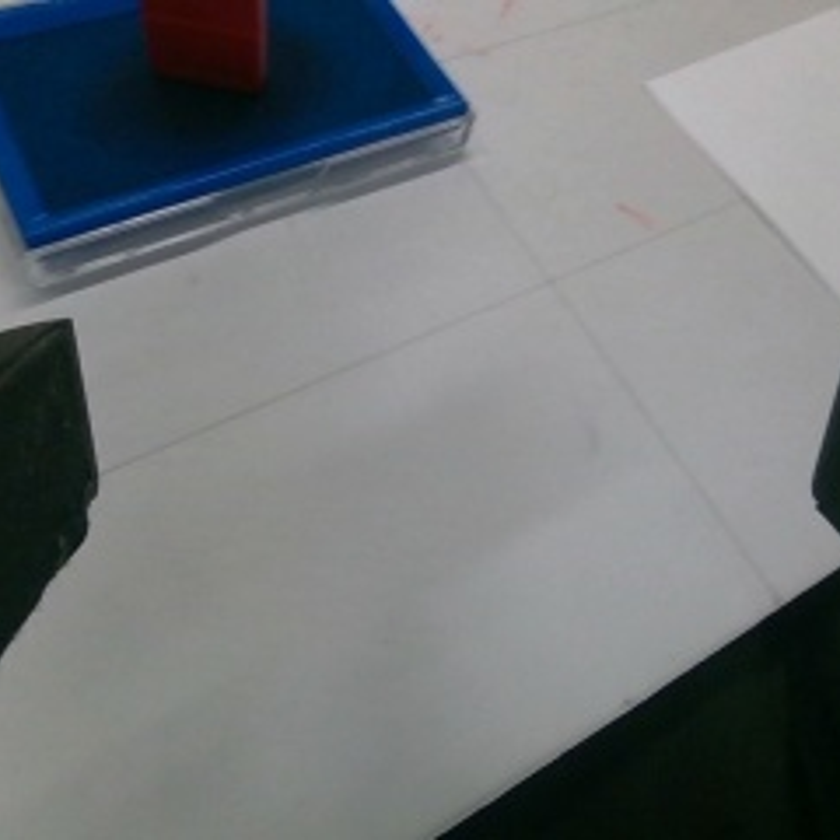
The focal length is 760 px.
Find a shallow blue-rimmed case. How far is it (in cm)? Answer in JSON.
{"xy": [148, 162], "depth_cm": 20.4}
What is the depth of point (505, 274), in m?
0.222
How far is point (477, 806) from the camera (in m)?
0.160
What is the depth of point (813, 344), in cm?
22.7
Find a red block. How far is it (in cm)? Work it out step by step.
Location: (204, 33)
Edges: (148, 45), (264, 45)
Apparent size = 264 - 148 = 116 px
Actual size ~ 3.3 cm
Distance = focal length * actual size / apparent size = 760 * 3.3 / 116 = 21.6 cm
